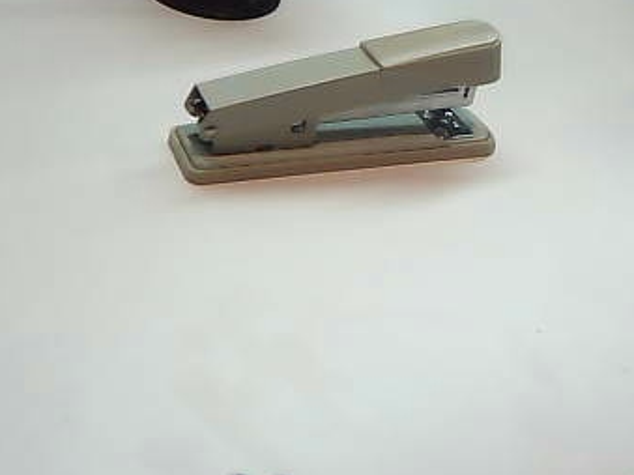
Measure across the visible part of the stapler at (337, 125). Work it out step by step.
True size: about 5.2 cm
Opposite edges: (330, 53), (342, 168)
Apparent size = sqrt((342 - 330)^2 + (168 - 53)^2) = 116 px
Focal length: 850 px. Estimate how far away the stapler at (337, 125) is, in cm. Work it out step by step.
Depth = focal length * true size / apparent size = 850 * 5.2 / 116 = 38.1 cm
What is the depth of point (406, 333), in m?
0.307
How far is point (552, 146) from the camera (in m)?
0.439
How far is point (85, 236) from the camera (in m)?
0.318
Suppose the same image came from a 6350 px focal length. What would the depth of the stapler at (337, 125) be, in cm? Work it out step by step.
Depth = focal length * true size / apparent size = 6350 * 5.2 / 116 = 284.7 cm
